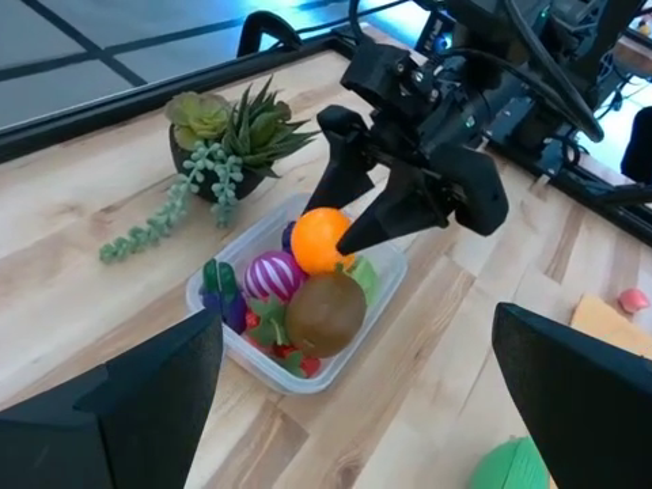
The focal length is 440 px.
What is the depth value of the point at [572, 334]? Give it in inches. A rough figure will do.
3 in

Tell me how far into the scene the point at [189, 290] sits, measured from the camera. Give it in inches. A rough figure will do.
12 in

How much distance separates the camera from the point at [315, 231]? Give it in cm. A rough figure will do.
33 cm

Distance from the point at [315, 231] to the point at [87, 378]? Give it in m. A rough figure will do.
0.26 m

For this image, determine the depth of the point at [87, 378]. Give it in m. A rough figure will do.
0.07 m

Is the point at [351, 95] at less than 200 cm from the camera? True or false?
true

